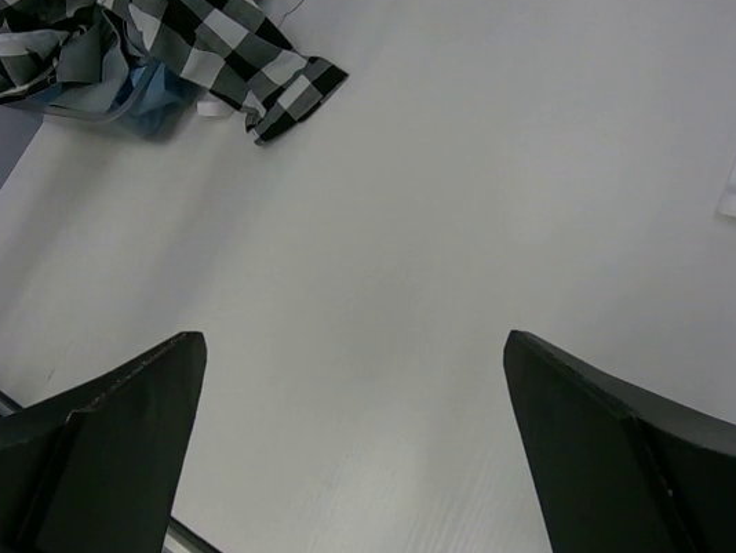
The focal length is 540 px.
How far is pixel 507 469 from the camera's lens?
0.362m

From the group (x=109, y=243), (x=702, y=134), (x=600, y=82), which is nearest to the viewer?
(x=702, y=134)

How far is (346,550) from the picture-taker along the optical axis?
0.380 metres

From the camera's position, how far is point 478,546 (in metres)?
0.351

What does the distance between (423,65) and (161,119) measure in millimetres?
313

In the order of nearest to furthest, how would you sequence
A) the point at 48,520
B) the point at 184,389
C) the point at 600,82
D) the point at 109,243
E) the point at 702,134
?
the point at 48,520 → the point at 184,389 → the point at 702,134 → the point at 600,82 → the point at 109,243

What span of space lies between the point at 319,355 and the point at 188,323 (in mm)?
147

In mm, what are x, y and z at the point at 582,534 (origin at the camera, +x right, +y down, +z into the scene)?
(40, 48, 101)

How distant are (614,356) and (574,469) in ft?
0.944

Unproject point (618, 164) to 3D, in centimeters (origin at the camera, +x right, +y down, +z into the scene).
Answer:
(19.1, -8.5, 41.2)

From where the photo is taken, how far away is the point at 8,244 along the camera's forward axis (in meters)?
0.666

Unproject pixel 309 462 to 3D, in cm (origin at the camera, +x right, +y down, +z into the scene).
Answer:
(-4.5, 14.3, 41.4)

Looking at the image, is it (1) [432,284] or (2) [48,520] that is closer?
(2) [48,520]

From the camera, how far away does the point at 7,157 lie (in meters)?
0.746

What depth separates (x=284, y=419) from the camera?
43.5 cm

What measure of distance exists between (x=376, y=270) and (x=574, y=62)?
246mm

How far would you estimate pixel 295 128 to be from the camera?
553mm

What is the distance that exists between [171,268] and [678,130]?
1.531 feet

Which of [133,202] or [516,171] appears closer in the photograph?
[516,171]

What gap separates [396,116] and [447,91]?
0.052 meters

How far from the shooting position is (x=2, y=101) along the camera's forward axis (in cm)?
62.6

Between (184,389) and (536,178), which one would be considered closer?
(184,389)

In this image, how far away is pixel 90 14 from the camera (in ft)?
1.938
